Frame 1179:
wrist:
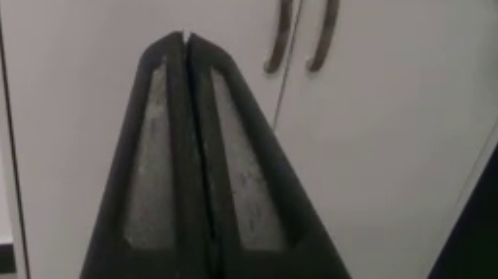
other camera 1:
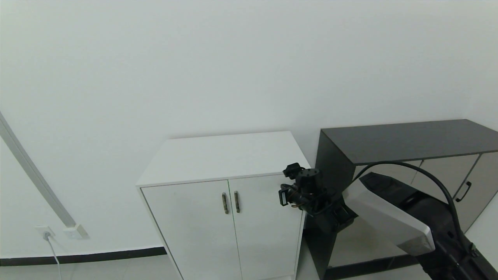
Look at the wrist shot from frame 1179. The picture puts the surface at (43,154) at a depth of 520 millimeters.
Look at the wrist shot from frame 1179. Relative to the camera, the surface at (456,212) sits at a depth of 773 millimeters.
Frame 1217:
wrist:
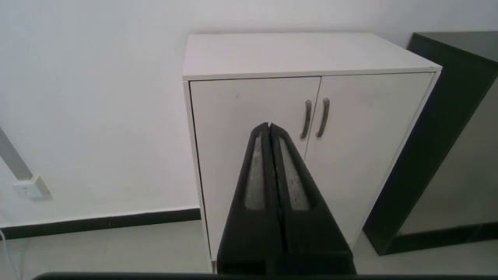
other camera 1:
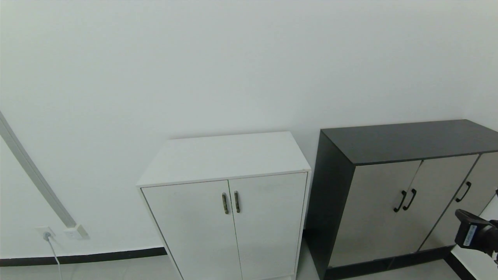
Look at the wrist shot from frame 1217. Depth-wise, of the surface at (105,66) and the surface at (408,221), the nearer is the surface at (105,66).
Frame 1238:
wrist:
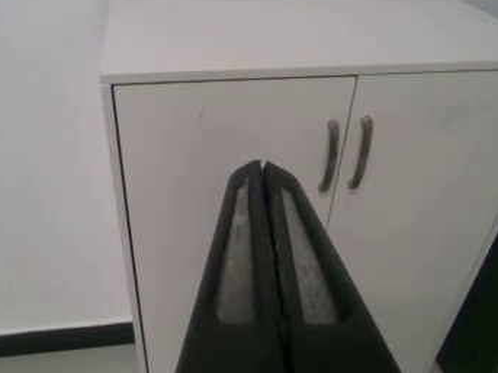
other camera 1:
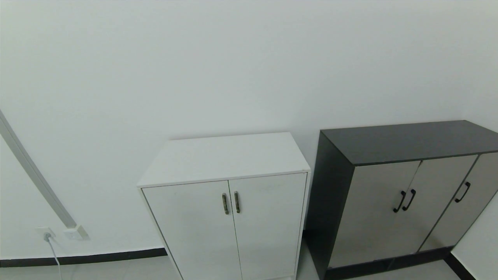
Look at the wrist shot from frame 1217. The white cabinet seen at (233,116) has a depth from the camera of 470 millimeters.
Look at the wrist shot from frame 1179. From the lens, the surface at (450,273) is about 1031 millimeters away.
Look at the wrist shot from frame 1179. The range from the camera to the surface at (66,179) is 549 millimeters.
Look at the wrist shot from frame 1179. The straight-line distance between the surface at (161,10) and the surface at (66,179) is 183 millimeters.
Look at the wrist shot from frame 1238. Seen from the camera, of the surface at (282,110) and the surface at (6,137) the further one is the surface at (6,137).
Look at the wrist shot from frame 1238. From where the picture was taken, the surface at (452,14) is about 629 millimeters away.
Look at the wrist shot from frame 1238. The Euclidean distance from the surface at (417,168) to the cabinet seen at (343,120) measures 125 millimeters.
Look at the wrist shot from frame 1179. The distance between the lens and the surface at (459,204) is 765 millimeters.
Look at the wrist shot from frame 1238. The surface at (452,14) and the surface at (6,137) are 651 millimeters apart.
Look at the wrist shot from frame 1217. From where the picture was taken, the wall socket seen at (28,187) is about 809 millimeters away.
